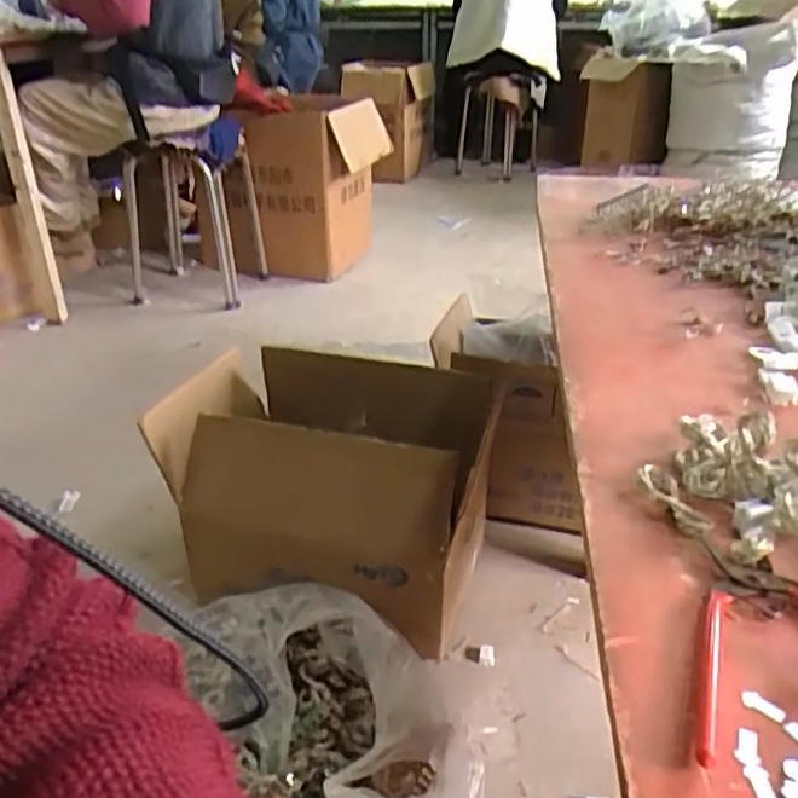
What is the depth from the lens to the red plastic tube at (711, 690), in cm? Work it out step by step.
Edges: (720, 590), (701, 766)
Real span parallel to the image plane ≈ 8.0 cm
Span in pixels = √((720 - 701)² + (766 - 590)²) = 177 px
Focal length ≈ 750 px
Depth = focal length · real span / span in pixels = 750 · 8.0 / 177 = 33.9 cm
